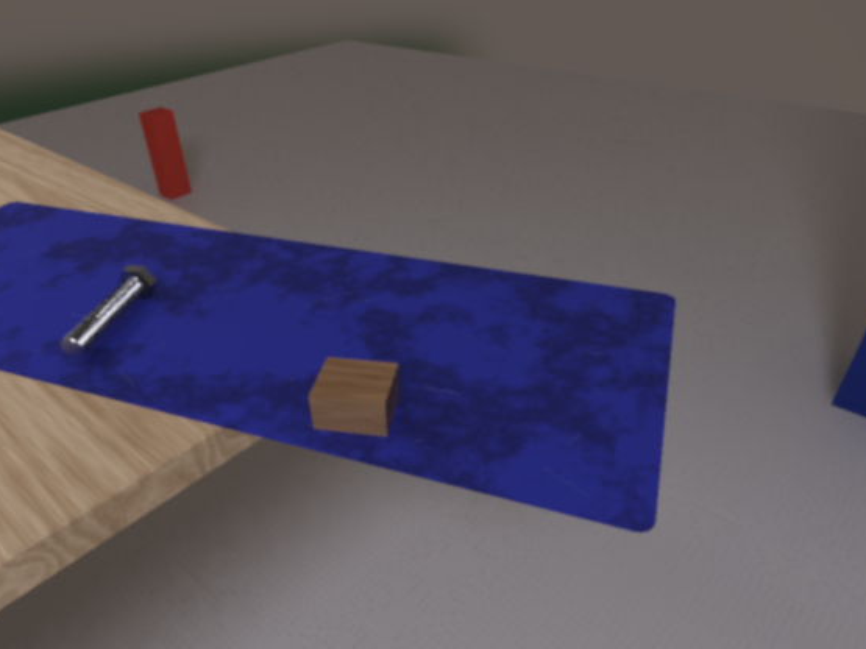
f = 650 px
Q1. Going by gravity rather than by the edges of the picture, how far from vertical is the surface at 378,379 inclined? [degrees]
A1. 90°.

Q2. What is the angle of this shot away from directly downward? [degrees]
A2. 57°.

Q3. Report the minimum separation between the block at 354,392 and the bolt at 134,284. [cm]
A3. 17.9 centimetres.

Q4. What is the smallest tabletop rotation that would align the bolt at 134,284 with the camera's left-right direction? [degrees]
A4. 82°.

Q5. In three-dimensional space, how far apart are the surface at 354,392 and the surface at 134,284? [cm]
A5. 23.8 centimetres.

